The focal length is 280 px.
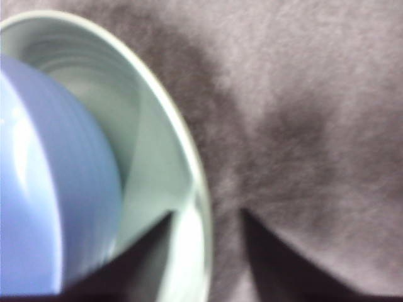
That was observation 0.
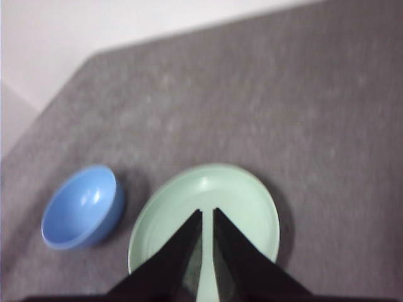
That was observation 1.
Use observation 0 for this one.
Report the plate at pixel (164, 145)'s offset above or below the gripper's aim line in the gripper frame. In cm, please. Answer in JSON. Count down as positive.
{"down_cm": -3.1}
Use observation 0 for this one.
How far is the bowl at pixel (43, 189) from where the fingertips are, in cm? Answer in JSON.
{"estimate_cm": 8.4}
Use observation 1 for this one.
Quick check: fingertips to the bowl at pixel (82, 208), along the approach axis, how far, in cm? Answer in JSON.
{"estimate_cm": 31.1}
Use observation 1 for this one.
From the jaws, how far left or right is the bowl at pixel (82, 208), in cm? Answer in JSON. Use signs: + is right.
{"right_cm": -21.0}
